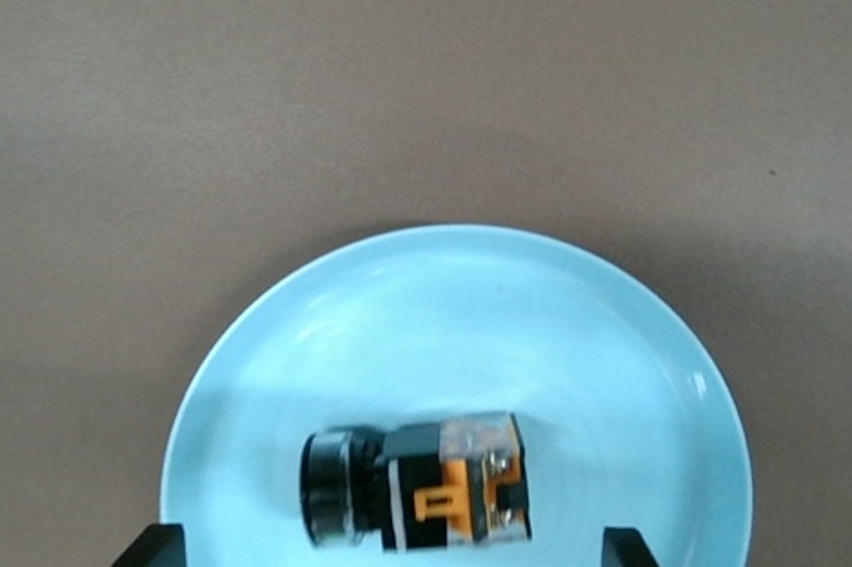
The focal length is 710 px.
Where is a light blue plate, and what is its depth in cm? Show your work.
Location: (435, 320)
Edges: (164, 477), (749, 477)
Apparent span = 749 - 164 = 585 px
Actual span ~ 18.3 cm
Distance from the camera = focal length * actual span / apparent span = 710 * 18.3 / 585 = 22.2 cm
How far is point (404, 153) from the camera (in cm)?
22.4
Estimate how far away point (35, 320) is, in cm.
22.9
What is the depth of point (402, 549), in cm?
20.3
